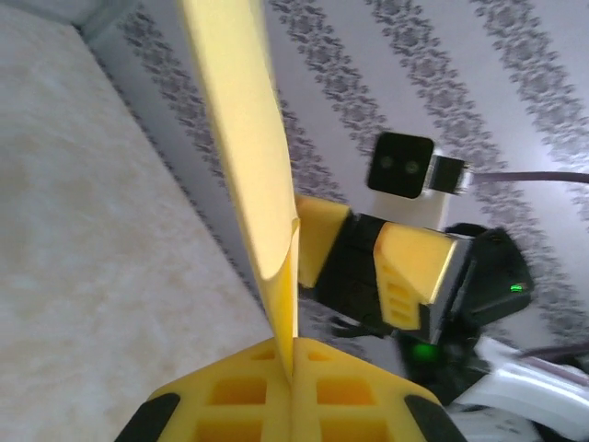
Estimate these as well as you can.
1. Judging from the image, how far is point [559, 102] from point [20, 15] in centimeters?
83.7 cm
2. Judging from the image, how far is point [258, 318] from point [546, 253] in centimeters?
54.0 cm
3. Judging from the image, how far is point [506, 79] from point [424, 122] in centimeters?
14.1 cm
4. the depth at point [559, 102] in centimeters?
58.2 cm
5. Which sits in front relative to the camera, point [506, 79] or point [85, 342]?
Point [85, 342]
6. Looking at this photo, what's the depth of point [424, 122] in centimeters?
62.6 cm
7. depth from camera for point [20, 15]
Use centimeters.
52.0 cm
